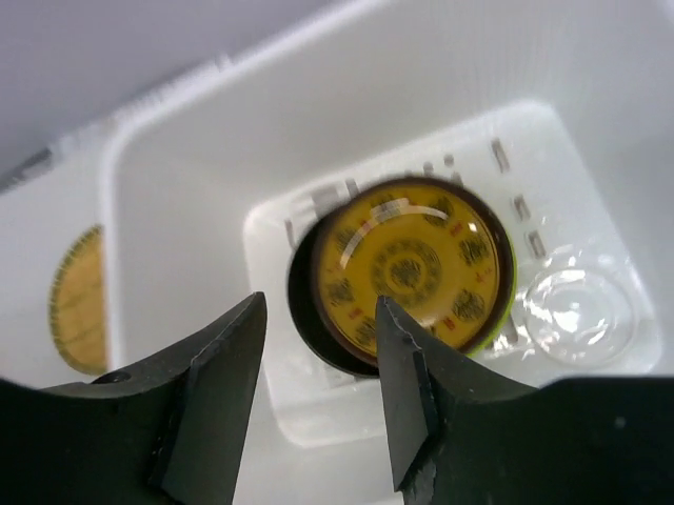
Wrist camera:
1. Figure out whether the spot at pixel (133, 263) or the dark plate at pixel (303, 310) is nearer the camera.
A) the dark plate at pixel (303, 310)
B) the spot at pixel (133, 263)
B
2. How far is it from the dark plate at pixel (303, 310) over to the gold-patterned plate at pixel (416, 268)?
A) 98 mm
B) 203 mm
A
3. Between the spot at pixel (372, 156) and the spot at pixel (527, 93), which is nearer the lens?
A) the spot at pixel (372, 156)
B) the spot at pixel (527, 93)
B
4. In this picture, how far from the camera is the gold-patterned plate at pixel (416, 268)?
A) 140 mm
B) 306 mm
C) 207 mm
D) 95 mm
B
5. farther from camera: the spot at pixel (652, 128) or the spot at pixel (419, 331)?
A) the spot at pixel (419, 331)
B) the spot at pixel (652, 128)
B
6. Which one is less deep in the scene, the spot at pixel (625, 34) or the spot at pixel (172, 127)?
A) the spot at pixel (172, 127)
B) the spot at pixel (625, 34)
B
